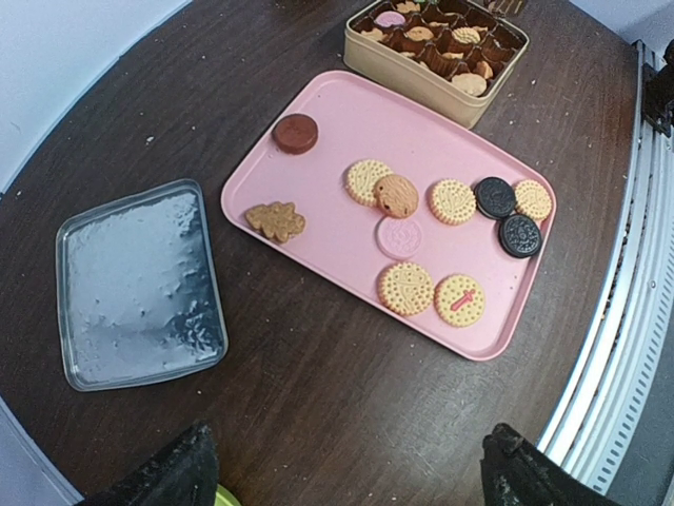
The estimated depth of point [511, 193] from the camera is thirty-four centimetres.
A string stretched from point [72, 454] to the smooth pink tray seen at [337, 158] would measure forty-two centimetres.
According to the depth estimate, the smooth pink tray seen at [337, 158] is thirty-five centimetres from the camera.
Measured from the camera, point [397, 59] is thirty-three centimetres away.
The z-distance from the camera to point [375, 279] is thirty-two centimetres.
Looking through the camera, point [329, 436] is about twenty-eight centimetres away.
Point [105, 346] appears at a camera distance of twenty-nine centimetres.
